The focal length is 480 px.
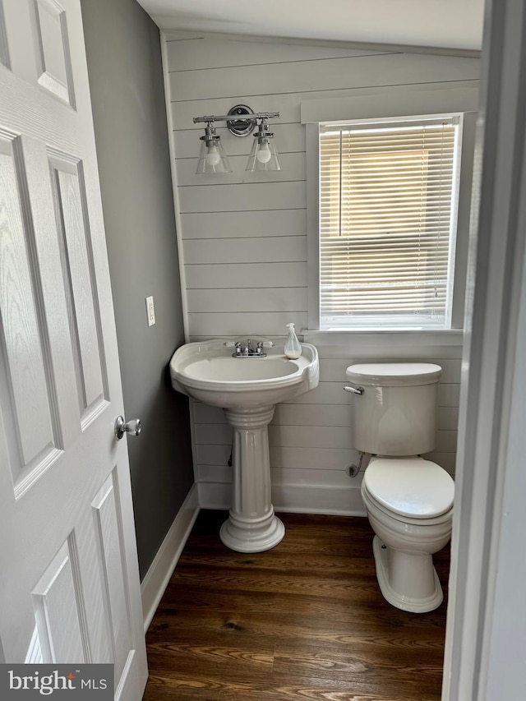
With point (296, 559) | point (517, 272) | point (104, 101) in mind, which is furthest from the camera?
point (296, 559)

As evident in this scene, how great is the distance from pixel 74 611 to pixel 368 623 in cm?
121

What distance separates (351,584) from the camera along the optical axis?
2.01 metres

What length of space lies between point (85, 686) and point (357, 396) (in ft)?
5.00

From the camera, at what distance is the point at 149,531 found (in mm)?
1895

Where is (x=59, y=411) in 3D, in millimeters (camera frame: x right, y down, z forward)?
(-416, 124, 987)

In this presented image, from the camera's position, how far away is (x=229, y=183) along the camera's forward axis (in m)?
2.18

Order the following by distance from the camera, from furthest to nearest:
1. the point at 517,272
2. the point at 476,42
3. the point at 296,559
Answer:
the point at 296,559 → the point at 476,42 → the point at 517,272

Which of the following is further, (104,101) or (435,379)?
(435,379)

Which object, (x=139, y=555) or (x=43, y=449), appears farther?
(x=139, y=555)

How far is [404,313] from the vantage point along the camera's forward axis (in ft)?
7.47

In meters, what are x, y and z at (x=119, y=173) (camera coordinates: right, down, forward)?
(-0.49, -0.60, 1.64)

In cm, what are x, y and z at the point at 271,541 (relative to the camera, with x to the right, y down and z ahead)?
(4, 90, 226)

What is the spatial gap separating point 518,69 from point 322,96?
5.95 ft

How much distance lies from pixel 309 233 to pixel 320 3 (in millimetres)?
857

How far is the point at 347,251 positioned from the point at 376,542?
133cm

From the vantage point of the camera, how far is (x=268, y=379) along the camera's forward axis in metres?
2.04

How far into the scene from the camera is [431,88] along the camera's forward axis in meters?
1.99

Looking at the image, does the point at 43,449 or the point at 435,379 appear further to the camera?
the point at 435,379

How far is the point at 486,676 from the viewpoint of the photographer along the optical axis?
565 millimetres

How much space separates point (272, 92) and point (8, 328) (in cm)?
172

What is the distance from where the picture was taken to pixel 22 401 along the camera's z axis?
33.7 inches

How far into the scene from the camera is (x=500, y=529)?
1.70 ft
